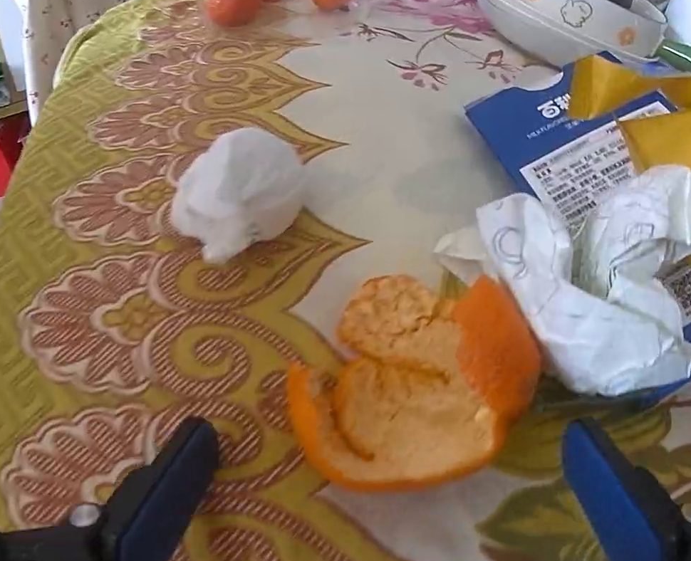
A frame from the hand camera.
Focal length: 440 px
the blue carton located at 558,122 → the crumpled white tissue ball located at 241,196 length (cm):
14.1
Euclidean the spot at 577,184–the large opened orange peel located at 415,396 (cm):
11.1
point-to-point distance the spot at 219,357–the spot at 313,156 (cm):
10.3
